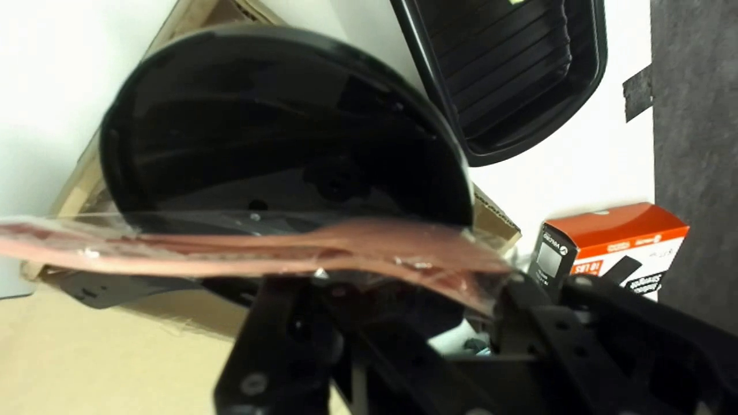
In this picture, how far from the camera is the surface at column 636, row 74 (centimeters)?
40.1
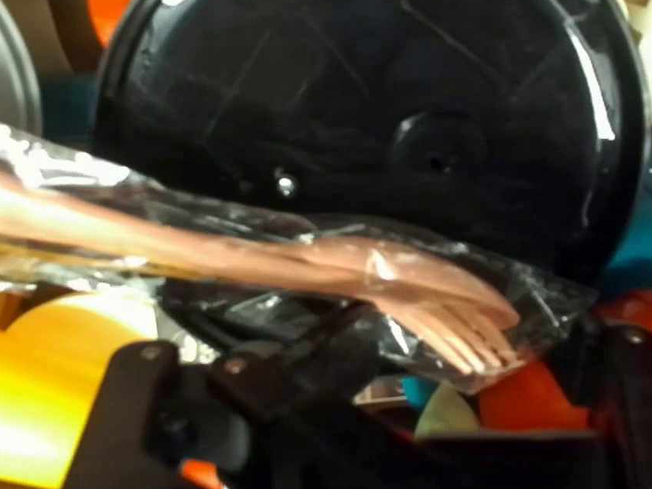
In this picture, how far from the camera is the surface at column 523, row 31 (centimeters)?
14.3
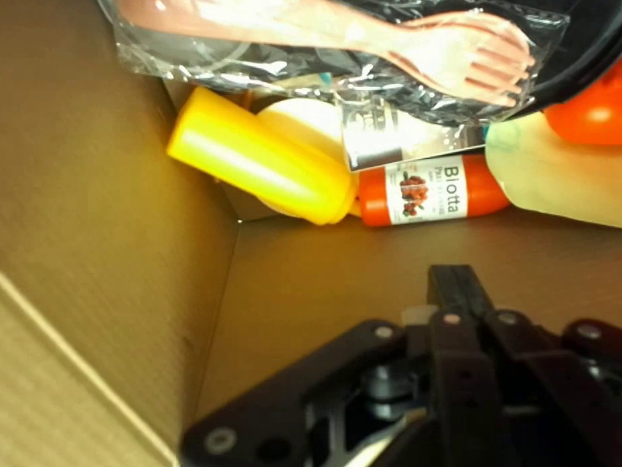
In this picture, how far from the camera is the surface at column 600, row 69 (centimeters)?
17.8
